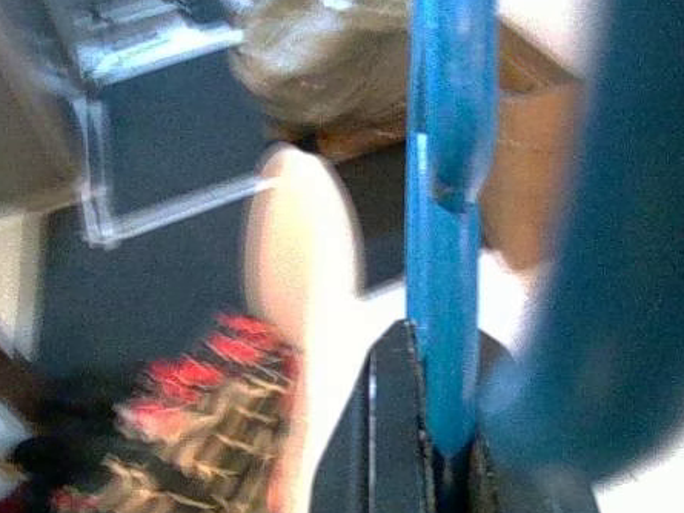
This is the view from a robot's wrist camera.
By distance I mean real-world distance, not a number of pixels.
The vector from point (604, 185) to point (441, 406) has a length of 3.0 cm.
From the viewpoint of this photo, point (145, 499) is 41.0 cm away.
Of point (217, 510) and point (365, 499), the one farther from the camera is point (217, 510).
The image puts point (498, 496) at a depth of 6.4 cm.
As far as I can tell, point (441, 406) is 6.9 cm from the camera.
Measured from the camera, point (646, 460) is 7.1 cm away.
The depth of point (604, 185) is 6.3 cm.
